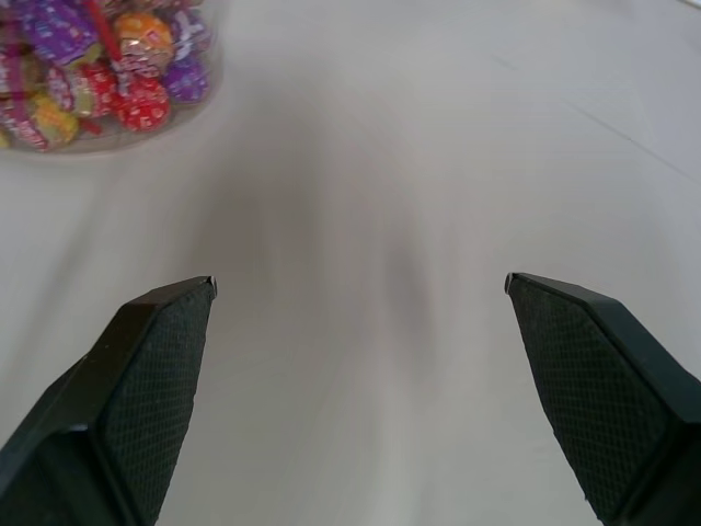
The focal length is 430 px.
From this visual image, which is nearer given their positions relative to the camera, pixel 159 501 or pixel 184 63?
pixel 159 501

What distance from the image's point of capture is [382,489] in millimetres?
139

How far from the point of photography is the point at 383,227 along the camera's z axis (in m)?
0.199

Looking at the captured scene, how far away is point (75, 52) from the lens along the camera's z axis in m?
0.157

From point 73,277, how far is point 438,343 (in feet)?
0.477

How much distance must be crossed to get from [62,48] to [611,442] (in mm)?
198

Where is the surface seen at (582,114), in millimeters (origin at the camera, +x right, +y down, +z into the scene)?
(151, -94, 269)

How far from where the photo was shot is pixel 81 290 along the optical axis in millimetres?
164

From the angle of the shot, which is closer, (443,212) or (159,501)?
(159,501)

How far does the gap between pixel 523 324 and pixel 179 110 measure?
19.3 cm

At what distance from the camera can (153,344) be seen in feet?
0.224

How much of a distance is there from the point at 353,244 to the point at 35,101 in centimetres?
14.1

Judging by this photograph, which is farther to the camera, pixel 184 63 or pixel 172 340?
pixel 184 63

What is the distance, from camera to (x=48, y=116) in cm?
17.4

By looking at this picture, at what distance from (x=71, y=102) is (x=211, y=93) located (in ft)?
0.231

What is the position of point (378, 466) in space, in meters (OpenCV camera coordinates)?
(0.012, 0.068, 0.143)

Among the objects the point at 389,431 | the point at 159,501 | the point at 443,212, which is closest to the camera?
the point at 159,501

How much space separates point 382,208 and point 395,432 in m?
0.100

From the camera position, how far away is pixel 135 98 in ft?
0.602

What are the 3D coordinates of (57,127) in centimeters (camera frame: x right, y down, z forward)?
(-11.9, -5.6, 17.7)

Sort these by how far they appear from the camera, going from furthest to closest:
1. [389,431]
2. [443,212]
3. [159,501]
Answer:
1. [443,212]
2. [389,431]
3. [159,501]

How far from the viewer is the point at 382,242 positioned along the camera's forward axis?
0.640ft

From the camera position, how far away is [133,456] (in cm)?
6.2
